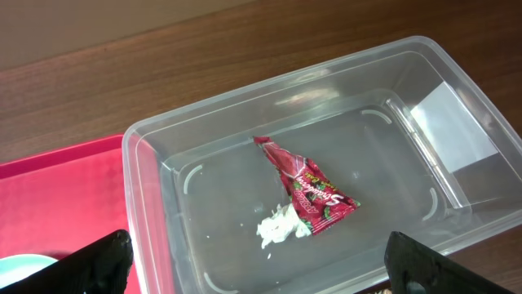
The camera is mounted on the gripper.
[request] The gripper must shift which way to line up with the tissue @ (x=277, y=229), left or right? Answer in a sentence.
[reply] To grasp the tissue @ (x=277, y=229), the jaws have to slide right.
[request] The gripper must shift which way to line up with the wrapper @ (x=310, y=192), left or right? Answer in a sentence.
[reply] To grasp the wrapper @ (x=310, y=192), the jaws have to slide right.
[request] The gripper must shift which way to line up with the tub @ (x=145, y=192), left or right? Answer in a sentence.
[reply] To grasp the tub @ (x=145, y=192), the jaws have to slide left.
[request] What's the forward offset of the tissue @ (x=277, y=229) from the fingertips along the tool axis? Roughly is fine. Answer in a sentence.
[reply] In the pointing direction, the distance still to close between the jaws and the tissue @ (x=277, y=229) is 0.14 m.
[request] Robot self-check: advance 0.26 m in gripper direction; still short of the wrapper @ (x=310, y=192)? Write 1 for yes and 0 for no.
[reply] 0
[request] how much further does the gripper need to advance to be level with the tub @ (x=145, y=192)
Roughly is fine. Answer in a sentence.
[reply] The axial distance from the jaws to the tub @ (x=145, y=192) is 0.12 m.
